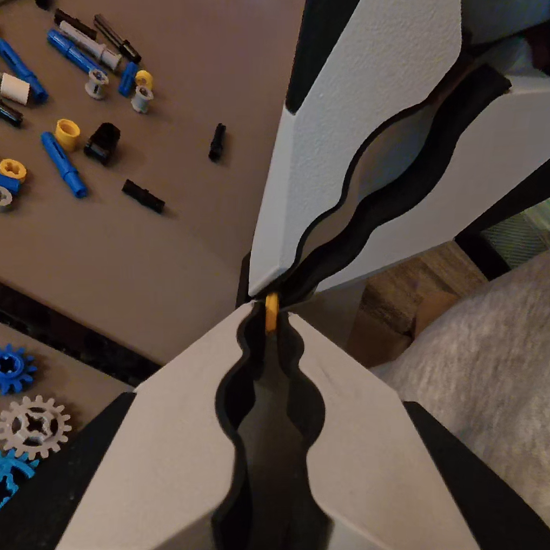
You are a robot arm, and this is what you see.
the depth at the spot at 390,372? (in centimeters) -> I'd estimate 16.7 centimeters.
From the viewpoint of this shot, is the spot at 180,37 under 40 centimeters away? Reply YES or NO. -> YES
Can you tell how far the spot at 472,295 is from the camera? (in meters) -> Somewhere near 0.174 meters.
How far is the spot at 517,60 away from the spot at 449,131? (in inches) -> About 1.0 inches apart.
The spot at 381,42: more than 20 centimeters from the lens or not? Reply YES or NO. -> NO
